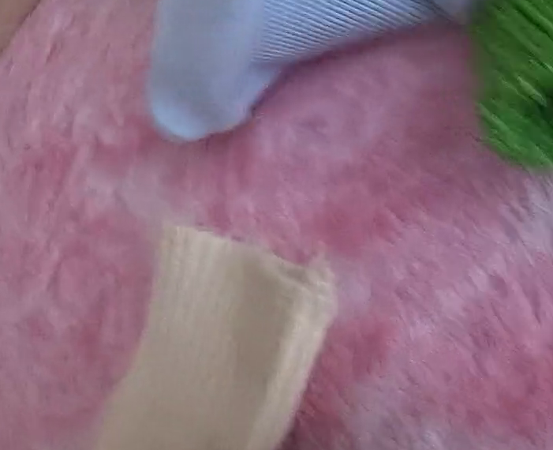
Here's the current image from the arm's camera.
Ranking the point at [31, 215] and the point at [381, 271] by distance from the camera, which comes out farther? -> point at [31, 215]
So how far away from us is the point at [360, 251] in this picture? Report lengths in m. Round it. -> 0.16
What depth would a depth sensor at the camera report for the point at [521, 315]? Report lengths in m. Round it. -> 0.12
At what distance from the camera does the point at [346, 310] appear? Report lengths in m. Round it. -> 0.15
Based on this photo, what's the distance between the point at [31, 215] and the point at [276, 222]? Report lengths in m. Round it. -> 0.20
